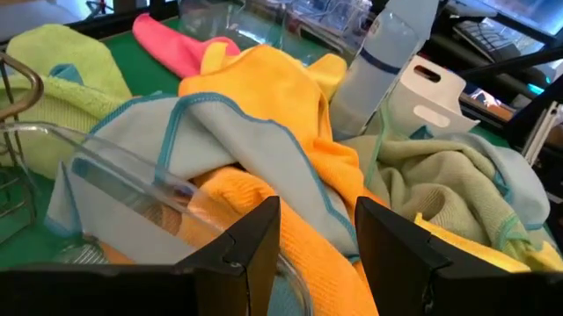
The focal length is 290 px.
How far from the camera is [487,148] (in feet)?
1.091

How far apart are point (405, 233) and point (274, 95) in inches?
10.00

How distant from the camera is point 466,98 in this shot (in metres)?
0.706

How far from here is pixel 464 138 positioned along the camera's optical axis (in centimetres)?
35.3

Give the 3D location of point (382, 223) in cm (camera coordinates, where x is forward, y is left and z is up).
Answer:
(7.9, -2.7, -1.7)

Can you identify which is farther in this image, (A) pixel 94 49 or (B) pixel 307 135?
(A) pixel 94 49

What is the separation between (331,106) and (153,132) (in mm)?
242

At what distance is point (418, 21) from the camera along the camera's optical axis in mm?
282

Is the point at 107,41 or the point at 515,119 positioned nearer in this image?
the point at 107,41

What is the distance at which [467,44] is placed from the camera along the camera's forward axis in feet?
2.787

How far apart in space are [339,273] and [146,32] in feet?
1.419

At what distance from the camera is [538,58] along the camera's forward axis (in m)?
0.531

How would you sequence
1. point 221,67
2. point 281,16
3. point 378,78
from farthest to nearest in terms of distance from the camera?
point 281,16
point 221,67
point 378,78

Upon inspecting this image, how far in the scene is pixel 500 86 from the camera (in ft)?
2.577

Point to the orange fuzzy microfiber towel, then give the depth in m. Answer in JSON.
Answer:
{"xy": [303, 247], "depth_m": 0.142}

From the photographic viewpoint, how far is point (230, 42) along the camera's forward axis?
43.3 cm

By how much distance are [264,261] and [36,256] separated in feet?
0.708

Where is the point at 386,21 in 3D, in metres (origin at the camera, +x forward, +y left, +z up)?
(0.292, -0.106, 0.145)
